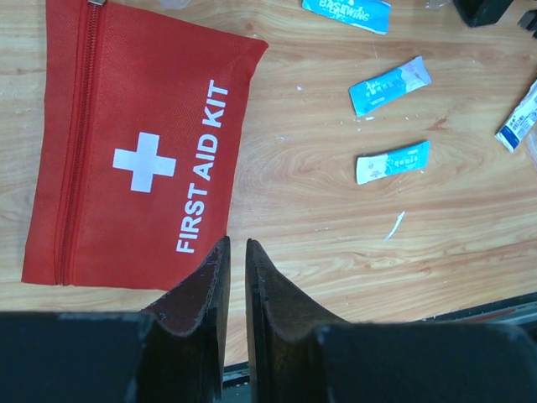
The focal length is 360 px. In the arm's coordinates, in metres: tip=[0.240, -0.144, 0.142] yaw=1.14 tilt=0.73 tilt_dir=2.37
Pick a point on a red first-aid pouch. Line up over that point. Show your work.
Red first-aid pouch: at (138, 142)
Going straight down, the gripper lands at: (196, 201)
Offset right in the picture ≈ -0.035 m
Offset up in the picture ≈ 0.039 m
Picture right, in the arm's axes = (cos(yaw), sin(yaw)) = (cos(1.14), sin(1.14)) = (0.418, 0.909)
Picture up, in the arm's axes = (-sin(yaw), cos(yaw)) = (-0.909, 0.418)
Move = offset right · picture right + offset up · picture up = -0.035 · (0.418, 0.909) + 0.039 · (-0.909, 0.418) = (-0.050, -0.016) m
Target = tip + move = (0.240, -0.144) + (-0.050, -0.016) = (0.190, -0.160) m
Length of the move = √((-0.050)² + (-0.016)²) = 0.052 m
Lined up before the move (within 0.02 m)? 0.052 ≥ 0.02, so no
